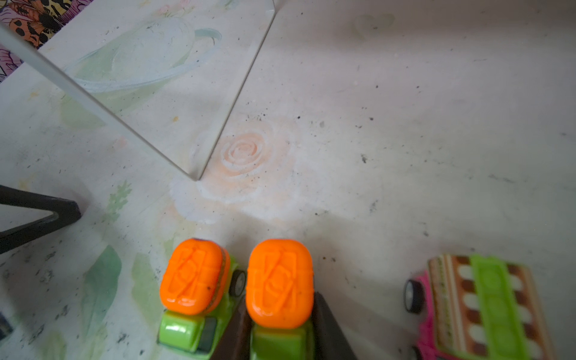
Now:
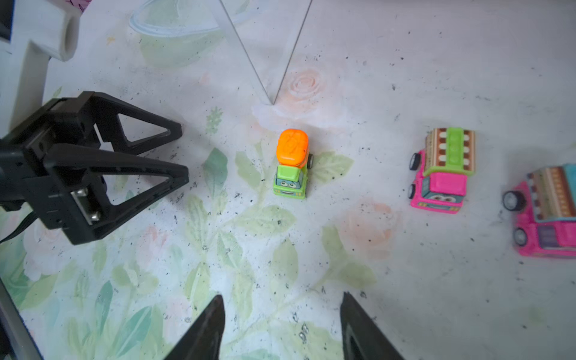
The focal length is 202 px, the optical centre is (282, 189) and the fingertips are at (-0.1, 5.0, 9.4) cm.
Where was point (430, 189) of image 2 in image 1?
out of view
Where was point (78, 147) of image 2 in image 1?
out of view
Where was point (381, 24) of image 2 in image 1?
[340, 76]
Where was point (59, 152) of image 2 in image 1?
out of view
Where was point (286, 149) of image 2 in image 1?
[174, 286]
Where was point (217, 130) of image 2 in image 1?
[118, 216]
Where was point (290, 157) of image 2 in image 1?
[181, 300]
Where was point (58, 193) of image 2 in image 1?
out of view
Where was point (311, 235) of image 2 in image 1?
out of view
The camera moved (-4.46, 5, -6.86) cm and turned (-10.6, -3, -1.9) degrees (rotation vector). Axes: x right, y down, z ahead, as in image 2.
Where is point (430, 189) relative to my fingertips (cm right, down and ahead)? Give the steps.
Same point in image 1: out of view, so can't triangulate
Estimated depth ≈ 13.5 cm
Right of the camera = (x - centre x) × depth / focal length = (430 - 282) × 13.5 / 202 = 9.9 cm
Down from the camera = (y - centre y) × depth / focal length = (189 - 189) × 13.5 / 202 = 0.0 cm
From the fingertips = (right, down, depth) - fingertips = (9.9, 0.0, 13.5) - (-0.1, 5.0, 9.4) = (10.0, -5.0, 4.1) cm
Would the fingertips close on that exact spot? no
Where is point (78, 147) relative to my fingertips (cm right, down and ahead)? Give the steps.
Same point in image 1: out of view, so can't triangulate
Estimated depth ≈ 13.5 cm
Right of the camera = (x - centre x) × depth / focal length = (78 - 282) × 13.5 / 202 = -13.6 cm
Down from the camera = (y - centre y) × depth / focal length = (147 - 189) × 13.5 / 202 = -2.8 cm
From the fingertips = (right, down, depth) - fingertips = (-13.6, -2.8, 13.5) - (-0.1, 5.0, 9.4) = (-13.5, -7.8, 4.1) cm
Would the fingertips close on that exact spot? no
